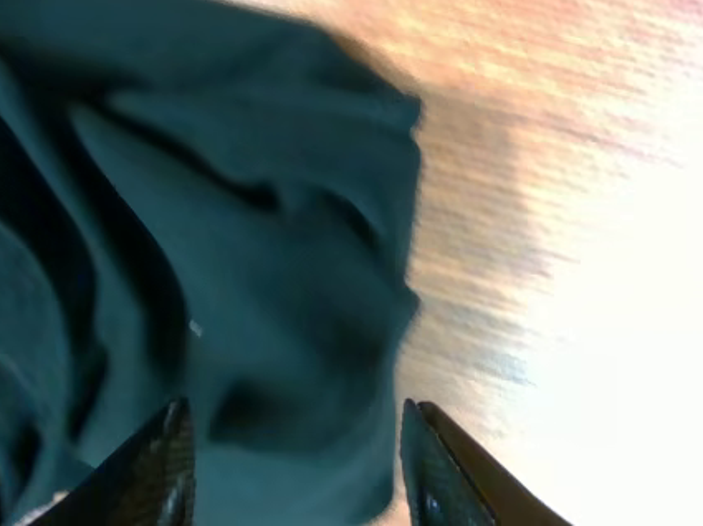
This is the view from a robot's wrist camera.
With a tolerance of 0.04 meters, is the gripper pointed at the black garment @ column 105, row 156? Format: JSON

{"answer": false}

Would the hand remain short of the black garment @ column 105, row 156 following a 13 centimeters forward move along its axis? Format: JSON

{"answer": false}

